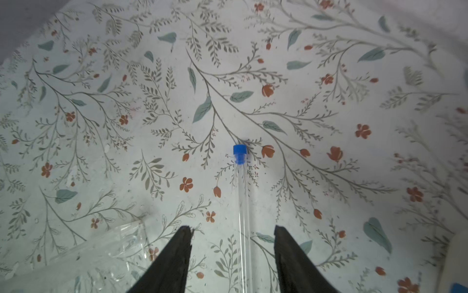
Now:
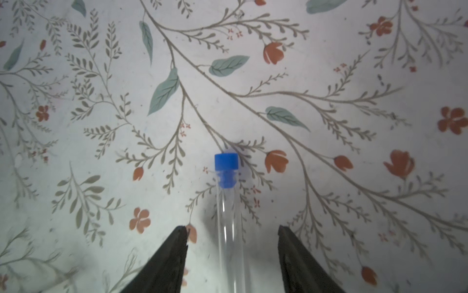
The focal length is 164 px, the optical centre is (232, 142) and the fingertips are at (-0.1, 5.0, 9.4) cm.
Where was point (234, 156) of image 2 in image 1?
[244, 146]
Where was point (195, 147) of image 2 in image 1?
[221, 142]
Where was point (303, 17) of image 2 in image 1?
[284, 71]
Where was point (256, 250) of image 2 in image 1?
[255, 201]
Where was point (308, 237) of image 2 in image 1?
[285, 193]
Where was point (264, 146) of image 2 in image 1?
[261, 142]
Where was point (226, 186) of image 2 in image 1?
[239, 163]
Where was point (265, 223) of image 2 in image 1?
[261, 186]
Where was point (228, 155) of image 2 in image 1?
[241, 146]
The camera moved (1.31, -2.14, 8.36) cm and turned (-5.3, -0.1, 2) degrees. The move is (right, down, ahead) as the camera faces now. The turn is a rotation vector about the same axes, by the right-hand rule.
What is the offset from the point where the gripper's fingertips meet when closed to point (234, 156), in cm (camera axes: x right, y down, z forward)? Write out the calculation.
Same point in image 1: (244, 146)
Lens distortion: small
Corrected for the turn = (244, 146) rotated by (5.3, 0.1, -2) degrees = (244, 130)
Parallax in y = 130 − 156 = -26 px
Pixels from centre = 130 − 142 = -12 px
Depth = (focal length × move down − pixels from centre × move ahead) / parallax = (164 × (-2.14) − (-12) × 8.36) / (-26) = (-350.96 − (-100.32)) / (-26) = -250.64 / (-26) = 9.6 cm
Right of the camera = (x − centre x) × depth / focal length = (234 − 232) × 9.6 / 164 = 0.1 cm
Down from the camera = (y − centre y) × depth / focal length = (156 − 142) × 9.6 / 164 = 0.8 cm
Offset = (right, down, depth) − fingertips = (0.1, 0.8, 9.6) − (-0.1, 5.0, 9.4) = (0.2, -4.2, 0.2) cm
Between the fingers? no
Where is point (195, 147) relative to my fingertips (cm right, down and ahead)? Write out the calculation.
Same point in image 1: (221, 142)
Lens distortion: small
Corrected for the turn = (221, 142) rotated by (5.3, 0.1, -2) degrees = (221, 127)
Parallax in x = 221 − 195 = 26 px
Pixels from centre = 221 − 232 = -11 px
Depth = (focal length × move right − pixels from centre × move ahead) / parallax = (164 × 1.31 − (-11) × 8.36) / 26 = (214.84 − (-91.96)) / 26 = 306.8 / 26 = 11.8 cm
Right of the camera = (x − centre x) × depth / focal length = (195 − 232) × 11.8 / 164 = -2.7 cm
Down from the camera = (y − centre y) × depth / focal length = (147 − 142) × 11.8 / 164 = 0.4 cm
Offset = (right, down, depth) − fingertips = (-2.7, 0.4, 11.8) − (-0.1, 5.0, 9.4) = (-2.6, -4.6, 2.4) cm
Between the fingers? no
